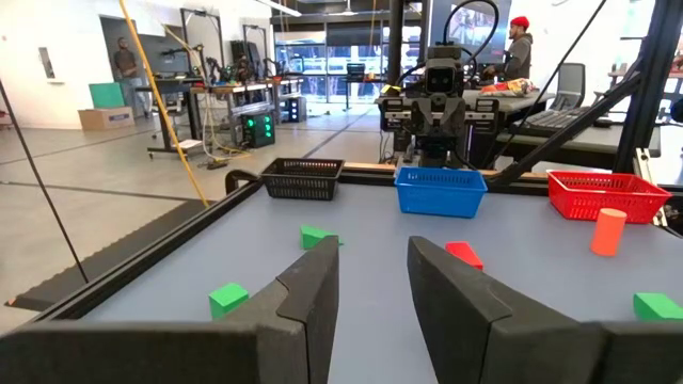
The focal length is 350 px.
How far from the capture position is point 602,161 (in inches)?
32.84

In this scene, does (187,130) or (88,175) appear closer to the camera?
(88,175)

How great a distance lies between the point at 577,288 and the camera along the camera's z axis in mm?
403

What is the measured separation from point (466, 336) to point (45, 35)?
24.986 feet

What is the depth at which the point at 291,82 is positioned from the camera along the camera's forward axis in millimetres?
5563

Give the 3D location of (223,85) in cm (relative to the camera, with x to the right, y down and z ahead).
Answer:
(-167.0, -151.7, 476.4)

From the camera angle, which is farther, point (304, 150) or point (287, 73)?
point (287, 73)

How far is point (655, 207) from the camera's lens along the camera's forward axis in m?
0.550

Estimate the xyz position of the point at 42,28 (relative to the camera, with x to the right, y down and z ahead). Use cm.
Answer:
(-475.7, -263.5, 539.4)

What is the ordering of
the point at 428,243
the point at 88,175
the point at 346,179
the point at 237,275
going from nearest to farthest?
the point at 428,243 → the point at 237,275 → the point at 346,179 → the point at 88,175

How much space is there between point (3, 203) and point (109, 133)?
3215 millimetres

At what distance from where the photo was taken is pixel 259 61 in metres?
5.340

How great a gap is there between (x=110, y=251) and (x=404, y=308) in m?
2.436

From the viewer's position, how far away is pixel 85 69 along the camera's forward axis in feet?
18.731

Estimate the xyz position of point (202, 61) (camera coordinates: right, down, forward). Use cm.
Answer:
(-188.4, -178.0, 455.6)

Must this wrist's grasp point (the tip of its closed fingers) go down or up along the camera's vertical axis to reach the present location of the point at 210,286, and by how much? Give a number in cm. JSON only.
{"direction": "down", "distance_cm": 9.1}

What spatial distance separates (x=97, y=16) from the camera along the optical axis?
555.8 cm

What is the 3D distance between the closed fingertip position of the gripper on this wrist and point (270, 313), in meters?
0.053

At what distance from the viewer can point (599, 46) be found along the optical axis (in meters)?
4.556

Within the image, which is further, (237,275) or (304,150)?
(304,150)

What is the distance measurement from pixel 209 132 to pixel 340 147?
6.807 ft

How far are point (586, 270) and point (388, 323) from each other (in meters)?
0.280

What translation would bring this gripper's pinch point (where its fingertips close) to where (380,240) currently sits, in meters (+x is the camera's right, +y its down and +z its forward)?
(0.044, 0.049, 0.413)

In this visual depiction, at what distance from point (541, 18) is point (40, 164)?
6.762 m

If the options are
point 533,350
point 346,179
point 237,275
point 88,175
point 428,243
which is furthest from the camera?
point 88,175

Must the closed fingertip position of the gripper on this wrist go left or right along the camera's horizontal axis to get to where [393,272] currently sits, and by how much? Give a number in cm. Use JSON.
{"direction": "right", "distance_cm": 5.2}

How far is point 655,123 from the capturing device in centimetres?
62.2
